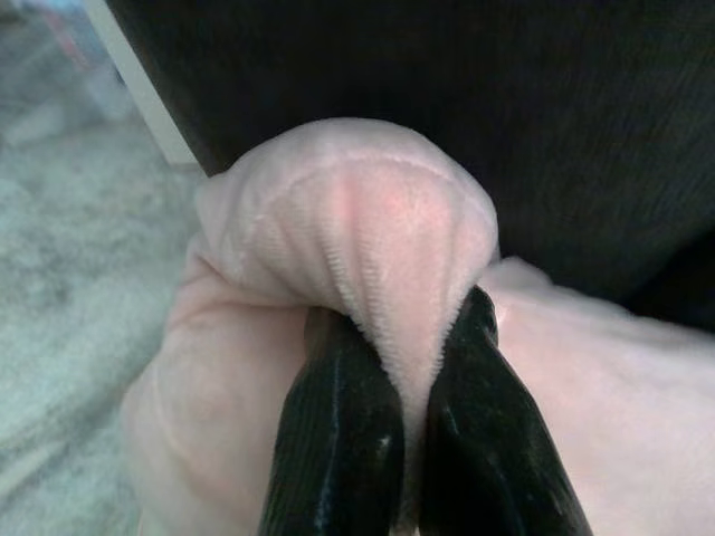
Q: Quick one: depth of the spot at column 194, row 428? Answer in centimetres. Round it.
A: Approximately 11 cm.
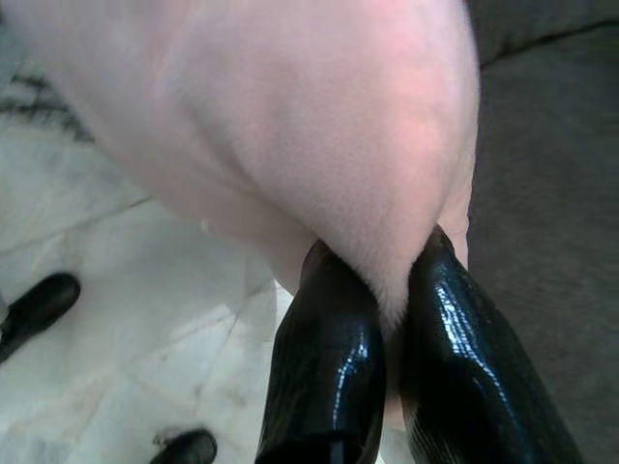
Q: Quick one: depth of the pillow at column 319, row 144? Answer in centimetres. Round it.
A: Approximately 6 cm.
